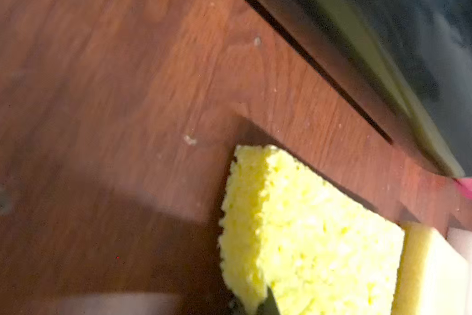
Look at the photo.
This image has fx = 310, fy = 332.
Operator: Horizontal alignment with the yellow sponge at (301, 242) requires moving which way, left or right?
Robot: right
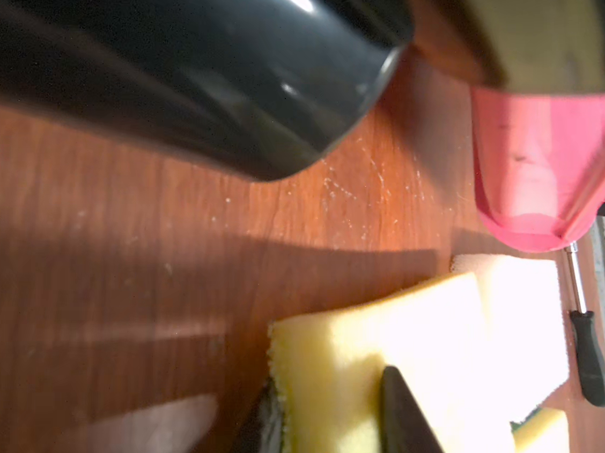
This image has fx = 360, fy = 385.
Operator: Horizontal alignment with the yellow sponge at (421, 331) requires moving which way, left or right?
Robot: right
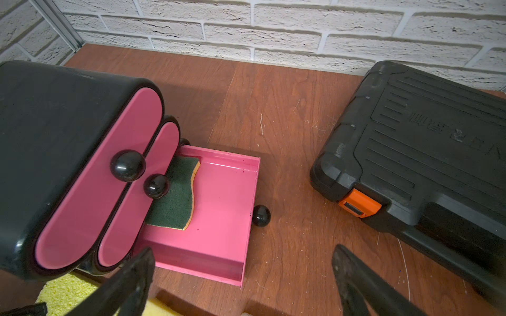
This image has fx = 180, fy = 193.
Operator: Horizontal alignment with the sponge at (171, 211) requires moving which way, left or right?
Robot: left
